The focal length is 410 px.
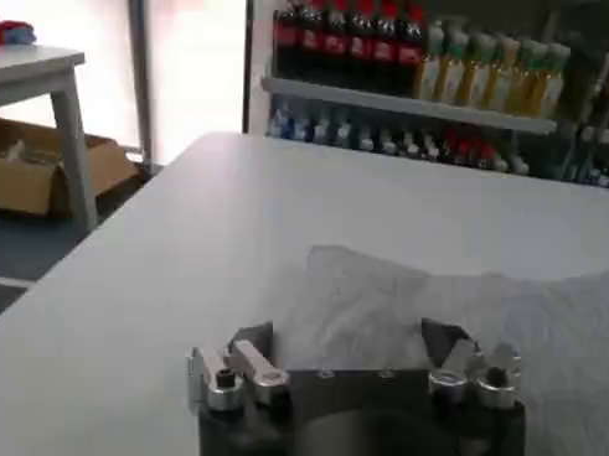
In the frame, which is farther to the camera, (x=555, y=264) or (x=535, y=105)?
(x=535, y=105)

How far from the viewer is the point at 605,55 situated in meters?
1.013

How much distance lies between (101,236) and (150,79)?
6.192ft

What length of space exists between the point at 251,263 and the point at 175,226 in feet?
0.241

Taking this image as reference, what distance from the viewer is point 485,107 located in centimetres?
120.6

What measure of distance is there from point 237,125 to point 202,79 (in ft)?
0.830

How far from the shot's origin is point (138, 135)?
206.5 centimetres

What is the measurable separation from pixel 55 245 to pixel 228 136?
1.424 m

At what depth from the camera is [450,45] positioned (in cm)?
116.0

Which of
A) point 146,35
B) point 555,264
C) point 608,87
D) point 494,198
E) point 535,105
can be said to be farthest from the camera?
point 146,35

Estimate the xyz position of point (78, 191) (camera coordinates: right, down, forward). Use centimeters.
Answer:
(-55.4, -9.0, 103.0)

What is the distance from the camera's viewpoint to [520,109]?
1200 mm

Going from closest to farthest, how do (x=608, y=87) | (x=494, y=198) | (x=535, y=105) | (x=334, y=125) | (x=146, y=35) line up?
(x=494, y=198)
(x=608, y=87)
(x=535, y=105)
(x=334, y=125)
(x=146, y=35)

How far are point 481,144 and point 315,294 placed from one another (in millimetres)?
1229

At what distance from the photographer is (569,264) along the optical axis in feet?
1.083

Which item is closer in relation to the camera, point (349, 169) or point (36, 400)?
point (36, 400)

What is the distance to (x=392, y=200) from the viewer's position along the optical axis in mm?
403

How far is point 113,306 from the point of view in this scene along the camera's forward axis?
231mm

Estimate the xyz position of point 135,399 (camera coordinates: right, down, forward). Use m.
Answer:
(-0.074, 0.075, 0.181)

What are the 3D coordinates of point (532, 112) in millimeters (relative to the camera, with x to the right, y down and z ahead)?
(685, -348, 1194)

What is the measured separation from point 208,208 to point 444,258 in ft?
0.641

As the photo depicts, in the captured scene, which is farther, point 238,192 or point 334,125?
point 334,125

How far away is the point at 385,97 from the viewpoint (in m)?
1.177
